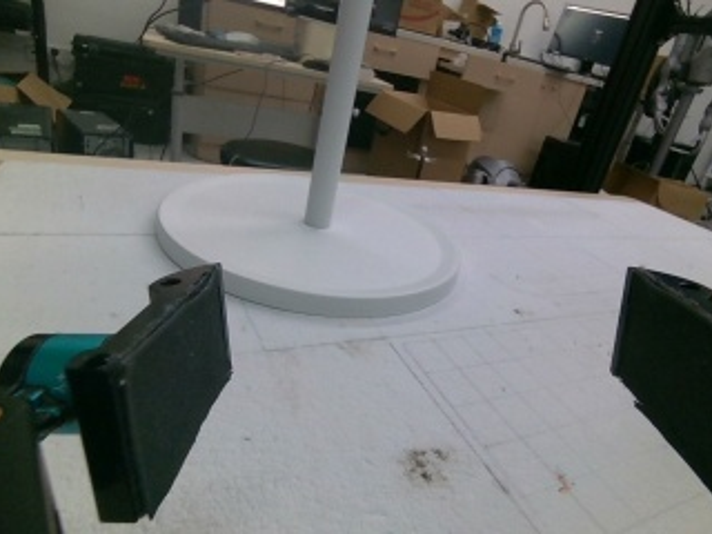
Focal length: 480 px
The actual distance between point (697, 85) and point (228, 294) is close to 3.8 metres.
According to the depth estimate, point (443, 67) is 2.8 metres from the camera.
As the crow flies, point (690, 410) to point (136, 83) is 2.9 metres.
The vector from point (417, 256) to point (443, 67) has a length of 2.8 metres.
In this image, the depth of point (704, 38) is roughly 2.9 metres.
